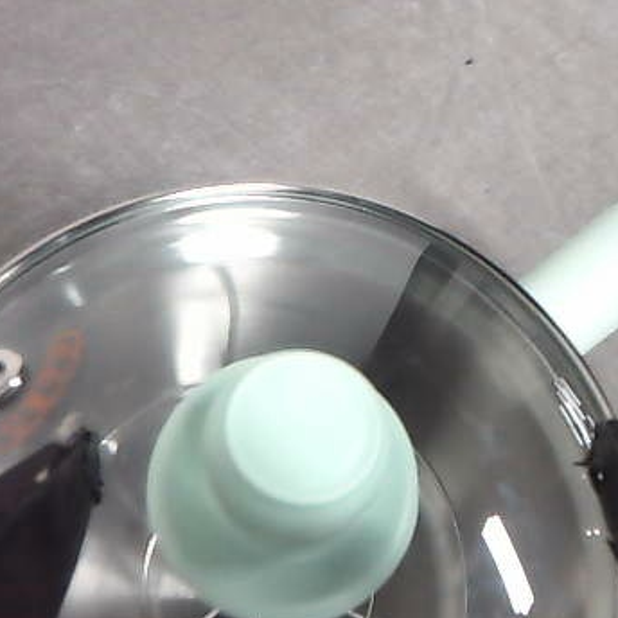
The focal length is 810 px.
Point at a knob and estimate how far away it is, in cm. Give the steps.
Pixel: (282, 489)
Edge pixels: (187, 394), (380, 587)
Span in pixels = √((380 - 187)² + (587 - 394)²) = 273 px
Actual span ≈ 4.7 cm
Distance = focal length · actual span / span in pixels = 810 · 4.7 / 273 = 13.9 cm
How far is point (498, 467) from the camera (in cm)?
19.1
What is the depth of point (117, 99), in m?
0.40
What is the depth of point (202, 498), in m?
0.14
